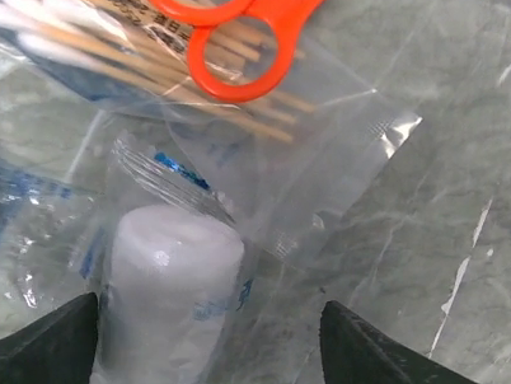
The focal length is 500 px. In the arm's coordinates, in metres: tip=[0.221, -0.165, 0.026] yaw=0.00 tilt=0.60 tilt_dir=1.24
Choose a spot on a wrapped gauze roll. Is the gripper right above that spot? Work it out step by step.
Wrapped gauze roll: pixel (169, 309)
Where the gripper would land: (208, 307)
Offset right in the image ≈ -0.014 m
Offset up in the image ≈ 0.010 m
Image right, in the arm's axes = (cos(yaw), sin(yaw)) = (cos(0.00), sin(0.00)) = (1.000, 0.000)
Image up, in the arm's axes = (-sin(yaw), cos(yaw)) = (0.000, 1.000)
Move = offset right × image right + offset up × image up = -0.014 × (1.000, 0.000) + 0.010 × (0.000, 1.000) = (-0.014, 0.010) m
Goal = tip + move = (0.221, -0.165) + (-0.014, 0.010) = (0.207, -0.155) m
Length of the move = √((-0.014)² + 0.010²) = 0.017 m
Lined up (within 0.02 m)? 0.017 < 0.02, so yes
